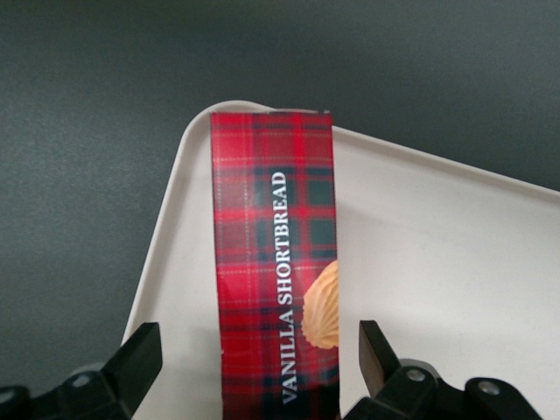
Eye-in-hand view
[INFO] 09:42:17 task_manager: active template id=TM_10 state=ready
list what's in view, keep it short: shortbread box, off-white tray, black gripper fingers, dark grey surface
farther from camera: the red cookie box at pixel column 273, row 263 than the spot at pixel column 94, row 241? Reply YES or NO. NO
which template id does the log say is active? The active template id is TM_10.
is the camera less than 40 cm away from the cream tray at pixel column 437, row 246
Reply YES or NO. YES
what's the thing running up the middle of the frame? It's a red tartan box of vanilla shortbread.
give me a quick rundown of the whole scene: A red plaid vanilla shortbread box lies in an off-white tray with a raised rim, on a dark grey surface. Two black gripper fingers poke in at the bottom left and bottom right. Nothing else is visible in the part of the tray we can see.
